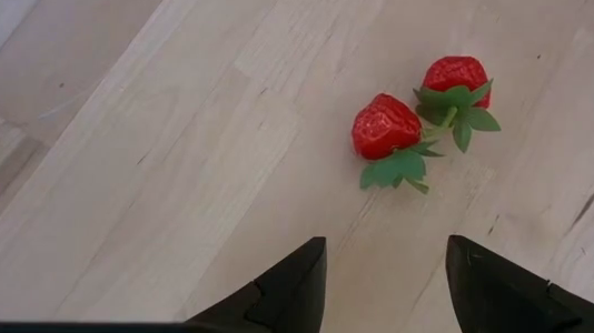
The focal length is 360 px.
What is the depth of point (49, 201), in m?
0.163
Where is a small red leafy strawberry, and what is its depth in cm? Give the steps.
Position in the image: (454, 92)
Endpoints: (446, 57), (464, 152)
Apparent size = sqrt((464 - 446)^2 + (152 - 57)^2) = 97 px
Real size ≈ 4.3 cm
Distance from the camera = focal length * real size / apparent size = 360 * 4.3 / 97 = 16.0 cm
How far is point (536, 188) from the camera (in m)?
0.182
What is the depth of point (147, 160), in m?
0.168
